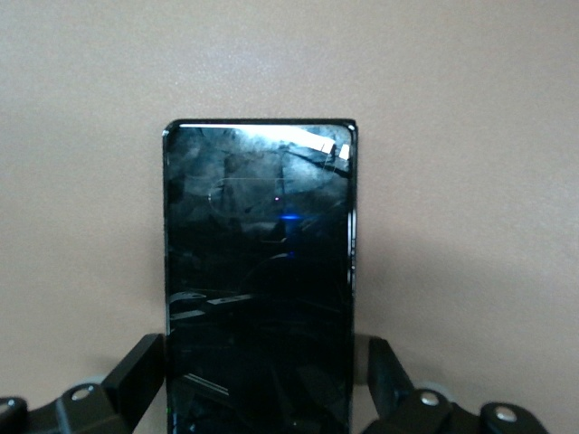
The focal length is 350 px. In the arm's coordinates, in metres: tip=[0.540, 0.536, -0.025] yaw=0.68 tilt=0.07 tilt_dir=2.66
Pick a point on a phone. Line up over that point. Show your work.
Phone: at (260, 192)
Spot straight below the gripper: (268, 345)
Gap right in the image ≈ 0.001 m
Gap up in the image ≈ 0.071 m
Image right, in the arm's axes = (cos(yaw), sin(yaw)) = (cos(0.68), sin(0.68)) = (0.778, 0.629)
Image up, in the arm's axes = (-sin(yaw), cos(yaw)) = (-0.629, 0.778)
Move = gap right * image right + gap up * image up = 0.001 * (0.778, 0.629) + 0.071 * (-0.629, 0.778) = (-0.044, 0.056) m
Goal = tip + move = (0.540, 0.536) + (-0.044, 0.056) = (0.496, 0.592) m
Distance to move = sqrt((-0.044)^2 + 0.056^2) = 0.071 m
Lined up before the move (within 0.02 m)? 0.071 >= 0.02, so no
